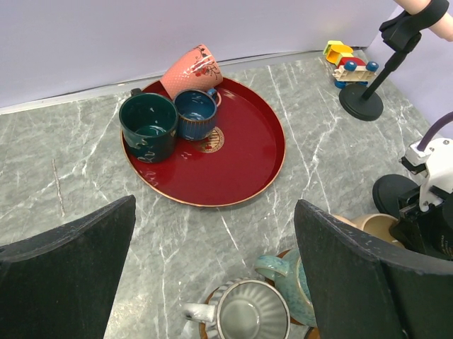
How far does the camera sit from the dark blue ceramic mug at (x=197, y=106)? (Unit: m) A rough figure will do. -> 0.52 m
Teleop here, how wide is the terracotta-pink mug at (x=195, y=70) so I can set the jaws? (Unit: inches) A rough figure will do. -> 3 in
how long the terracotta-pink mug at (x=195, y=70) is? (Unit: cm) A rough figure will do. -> 10 cm
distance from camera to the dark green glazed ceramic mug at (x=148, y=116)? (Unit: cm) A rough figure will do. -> 48 cm
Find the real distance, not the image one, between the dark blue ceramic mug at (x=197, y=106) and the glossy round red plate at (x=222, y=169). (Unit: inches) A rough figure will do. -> 5 in
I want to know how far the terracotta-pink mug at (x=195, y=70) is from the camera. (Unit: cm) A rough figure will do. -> 50 cm
